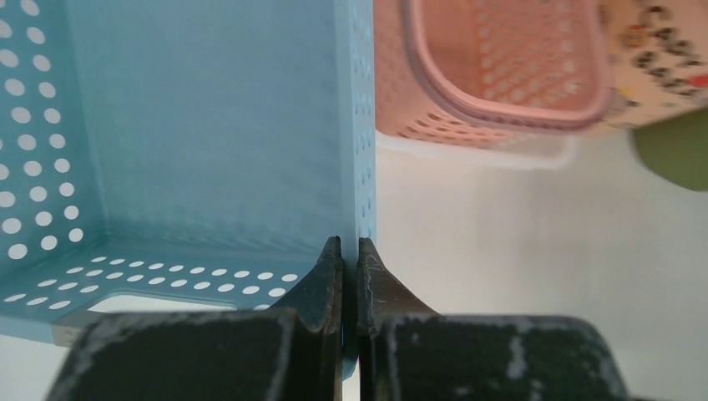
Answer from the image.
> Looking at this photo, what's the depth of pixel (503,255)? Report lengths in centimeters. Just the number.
47.1
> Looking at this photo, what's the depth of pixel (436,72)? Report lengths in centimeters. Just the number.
26.7
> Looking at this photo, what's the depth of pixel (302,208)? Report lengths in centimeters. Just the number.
20.1
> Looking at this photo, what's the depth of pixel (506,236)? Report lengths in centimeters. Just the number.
47.6
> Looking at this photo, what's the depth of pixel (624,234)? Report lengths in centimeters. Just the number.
53.9
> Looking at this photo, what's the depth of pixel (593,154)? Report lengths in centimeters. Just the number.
54.6
